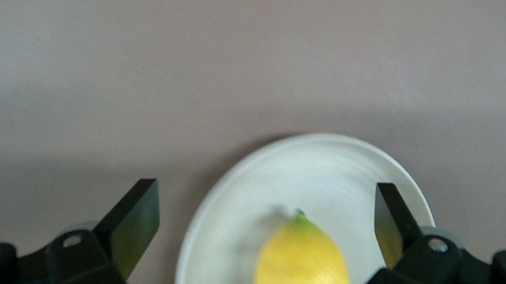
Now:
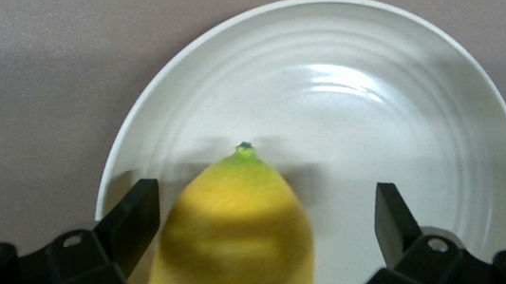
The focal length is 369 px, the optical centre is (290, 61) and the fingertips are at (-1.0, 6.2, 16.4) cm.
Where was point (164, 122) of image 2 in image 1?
[229, 206]
